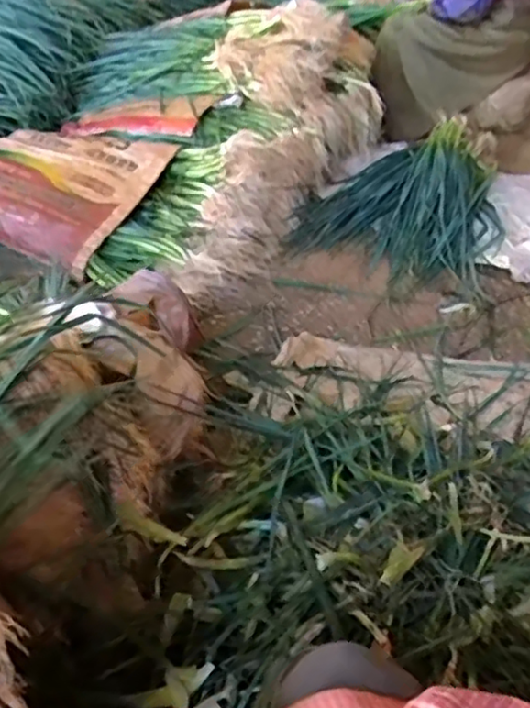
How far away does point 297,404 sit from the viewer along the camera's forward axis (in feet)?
3.888

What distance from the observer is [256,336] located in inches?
55.88

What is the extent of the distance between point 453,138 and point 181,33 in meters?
0.821

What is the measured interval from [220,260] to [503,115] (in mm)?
1185

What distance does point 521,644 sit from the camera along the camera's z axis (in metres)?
0.787

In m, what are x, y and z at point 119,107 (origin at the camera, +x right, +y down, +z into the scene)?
(-0.420, -0.711, 1.891)

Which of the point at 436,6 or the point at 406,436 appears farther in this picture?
the point at 436,6

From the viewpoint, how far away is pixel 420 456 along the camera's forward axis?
986 mm

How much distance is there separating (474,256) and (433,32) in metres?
0.823

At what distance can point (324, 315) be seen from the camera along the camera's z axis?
56.70 inches

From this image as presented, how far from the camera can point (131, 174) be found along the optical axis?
163.4cm

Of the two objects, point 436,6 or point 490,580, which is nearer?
point 490,580

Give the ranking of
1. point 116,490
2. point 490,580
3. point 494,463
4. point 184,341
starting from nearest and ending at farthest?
1. point 116,490
2. point 490,580
3. point 494,463
4. point 184,341

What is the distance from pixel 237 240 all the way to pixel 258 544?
2.962 feet

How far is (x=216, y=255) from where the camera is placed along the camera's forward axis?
1.566 meters

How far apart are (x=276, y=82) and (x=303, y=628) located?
4.609 ft

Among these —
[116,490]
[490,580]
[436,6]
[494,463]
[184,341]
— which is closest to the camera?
[116,490]

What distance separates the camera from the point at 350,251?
5.370ft

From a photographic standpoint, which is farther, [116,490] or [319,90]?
[319,90]

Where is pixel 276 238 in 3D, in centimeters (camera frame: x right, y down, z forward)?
(3.0, -29.8, 168.4)

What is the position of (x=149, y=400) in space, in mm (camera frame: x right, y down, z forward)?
(-158, 64, 891)

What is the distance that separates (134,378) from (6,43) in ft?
4.929

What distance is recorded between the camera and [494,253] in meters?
1.632
